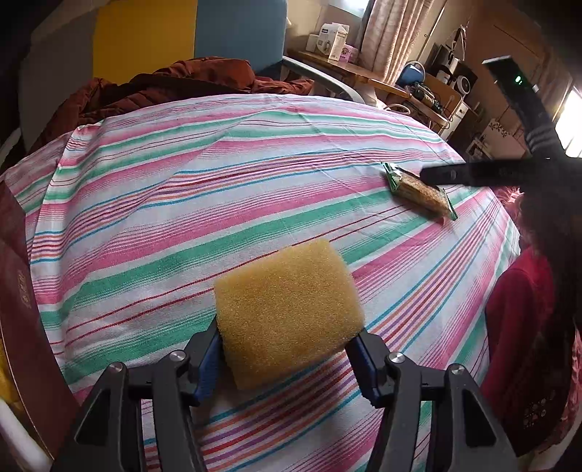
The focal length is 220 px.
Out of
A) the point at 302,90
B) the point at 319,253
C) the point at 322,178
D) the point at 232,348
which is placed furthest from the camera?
the point at 302,90

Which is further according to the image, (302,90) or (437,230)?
(302,90)

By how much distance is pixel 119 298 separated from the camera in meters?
0.11

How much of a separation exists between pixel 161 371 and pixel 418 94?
6.319 feet

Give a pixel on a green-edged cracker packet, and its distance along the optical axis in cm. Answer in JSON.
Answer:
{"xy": [418, 192], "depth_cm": 22.6}

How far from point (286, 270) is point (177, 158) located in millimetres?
169

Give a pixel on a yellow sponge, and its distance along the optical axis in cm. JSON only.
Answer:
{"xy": [287, 312], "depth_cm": 9.1}

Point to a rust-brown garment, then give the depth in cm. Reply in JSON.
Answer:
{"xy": [175, 87], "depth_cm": 30.9}

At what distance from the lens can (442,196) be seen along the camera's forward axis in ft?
0.77

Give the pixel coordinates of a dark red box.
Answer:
(22, 291)

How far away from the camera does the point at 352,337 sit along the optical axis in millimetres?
91

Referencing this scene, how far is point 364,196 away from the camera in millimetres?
219

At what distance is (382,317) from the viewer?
0.473 ft

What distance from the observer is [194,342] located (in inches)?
3.24

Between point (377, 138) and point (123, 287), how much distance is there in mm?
396

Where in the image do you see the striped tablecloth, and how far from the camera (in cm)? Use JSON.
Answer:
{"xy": [182, 203], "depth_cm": 15.8}

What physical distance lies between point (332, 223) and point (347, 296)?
10.0 cm

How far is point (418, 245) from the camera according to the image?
0.20 meters

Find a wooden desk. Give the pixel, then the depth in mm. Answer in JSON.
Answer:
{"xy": [349, 69], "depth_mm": 709}

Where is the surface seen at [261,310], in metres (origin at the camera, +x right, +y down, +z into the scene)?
(-0.010, 0.024, 0.091)

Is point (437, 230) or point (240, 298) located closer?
point (240, 298)

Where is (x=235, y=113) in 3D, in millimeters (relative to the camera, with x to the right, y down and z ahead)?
(-70, -193, 259)

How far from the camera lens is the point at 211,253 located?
0.14 metres
